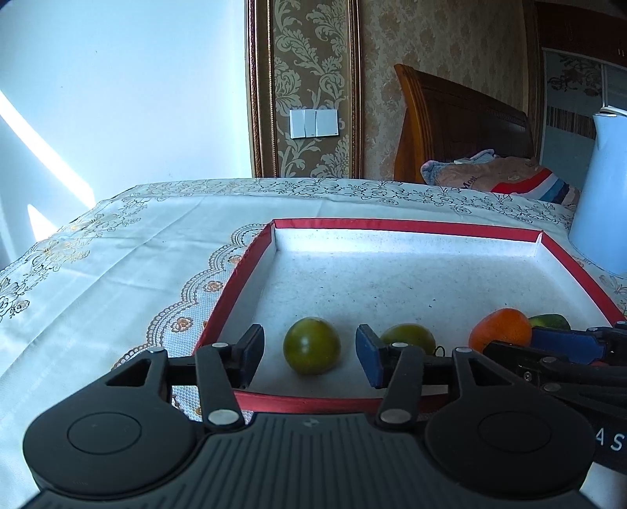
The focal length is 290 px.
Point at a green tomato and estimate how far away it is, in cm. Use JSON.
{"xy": [312, 347], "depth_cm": 15.7}
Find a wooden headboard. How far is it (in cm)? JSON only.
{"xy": [451, 121], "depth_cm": 113.1}
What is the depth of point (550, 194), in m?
1.181
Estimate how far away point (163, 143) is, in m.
0.704
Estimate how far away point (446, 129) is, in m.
1.112
